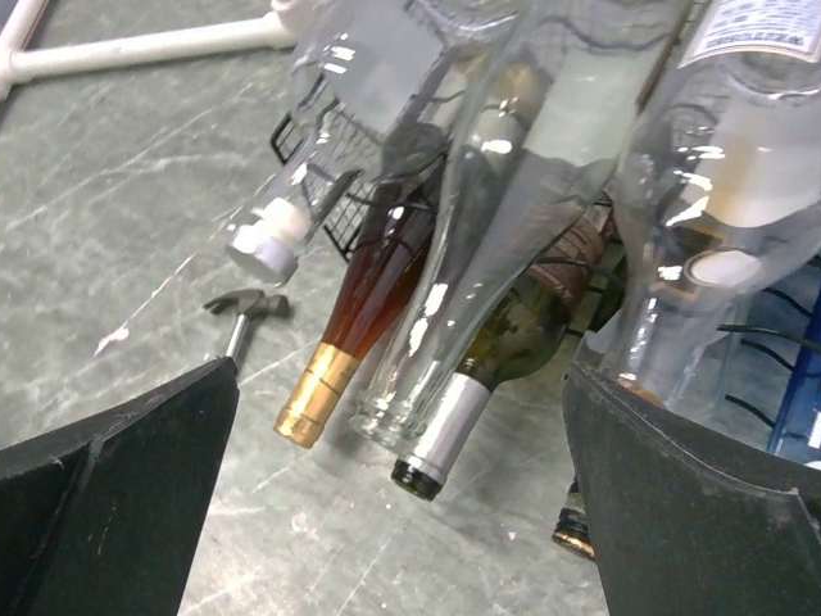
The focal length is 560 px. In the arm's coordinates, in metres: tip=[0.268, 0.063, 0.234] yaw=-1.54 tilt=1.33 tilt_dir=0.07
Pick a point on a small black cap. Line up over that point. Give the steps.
Small black cap: at (412, 480)
Where the gripper would land: (478, 493)
Gap right in the picture ≈ -0.029 m
Gap up in the picture ≈ -0.002 m
Picture right, in the arm's axes = (cos(yaw), sin(yaw)) = (cos(-1.54), sin(-1.54)) = (0.031, -1.000)
Picture up, in the arm's axes = (-sin(yaw), cos(yaw)) = (1.000, 0.031)
Move = gap right * picture right + gap up * picture up = -0.029 * (0.031, -1.000) + (-0.002) * (1.000, 0.031) = (-0.003, 0.029) m
New position = tip + move = (0.268, 0.063) + (-0.003, 0.029) = (0.265, 0.092) m
Distance to move = sqrt((-0.003)^2 + 0.029^2) = 0.029 m
Lined up to begin with (within 0.02 m)? 0.029 >= 0.02, so no
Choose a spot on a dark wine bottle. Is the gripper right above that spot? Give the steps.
Dark wine bottle: at (385, 266)
Where the gripper would land: (478, 493)
Gap right in the picture ≈ -0.049 m
Gap up in the picture ≈ 0.136 m
Picture right, in the arm's axes = (cos(yaw), sin(yaw)) = (cos(-1.54), sin(-1.54)) = (0.031, -1.000)
Picture up, in the arm's axes = (-sin(yaw), cos(yaw)) = (1.000, 0.031)
Move = gap right * picture right + gap up * picture up = -0.049 * (0.031, -1.000) + 0.136 * (1.000, 0.031) = (0.134, 0.053) m
New position = tip + move = (0.268, 0.063) + (0.134, 0.053) = (0.402, 0.116) m
Distance to move = sqrt(0.134^2 + 0.053^2) = 0.144 m
Lined up (within 0.02 m)? 0.144 >= 0.02, so no
